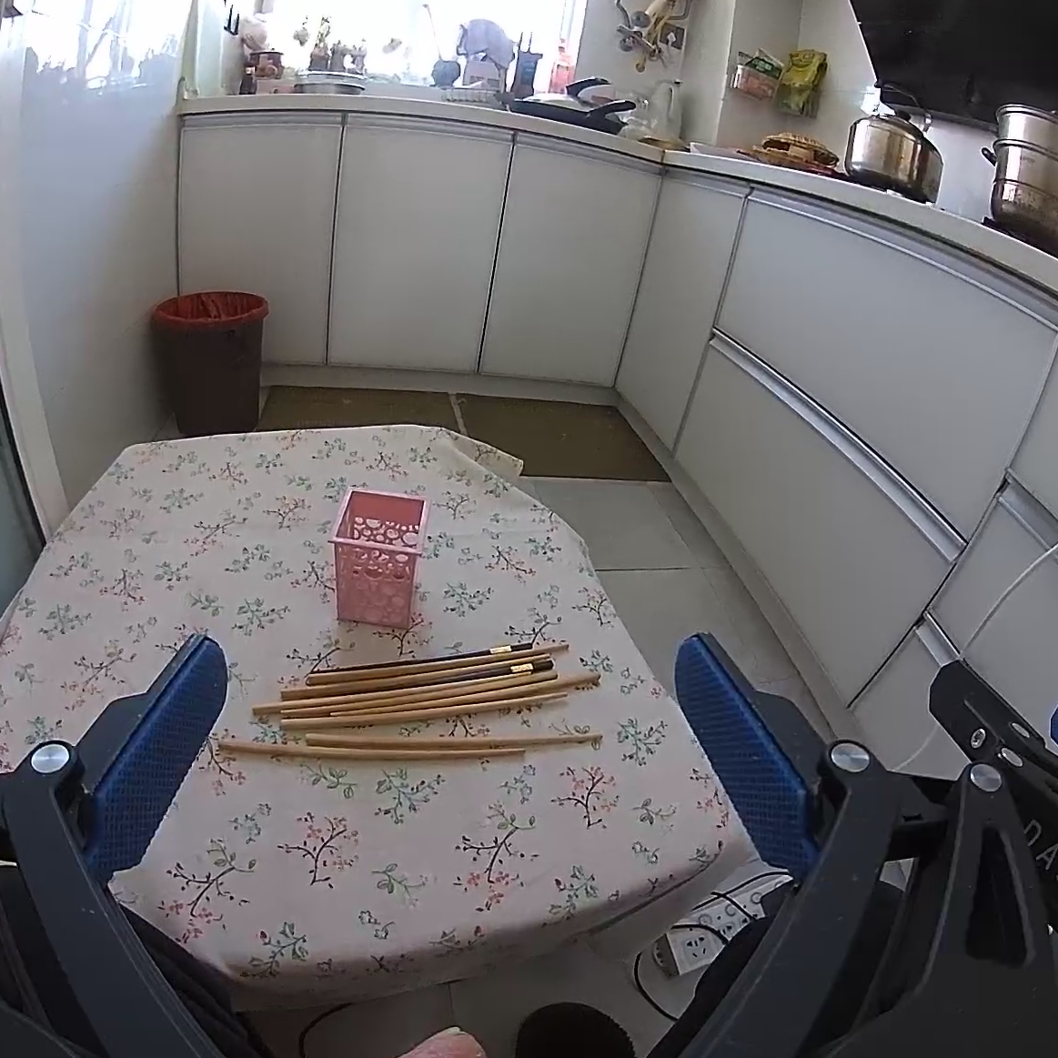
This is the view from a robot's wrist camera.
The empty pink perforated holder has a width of 72 mm.
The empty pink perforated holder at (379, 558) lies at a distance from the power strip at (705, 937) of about 582 mm.
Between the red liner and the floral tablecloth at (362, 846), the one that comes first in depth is the floral tablecloth.
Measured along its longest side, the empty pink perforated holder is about 124 mm.
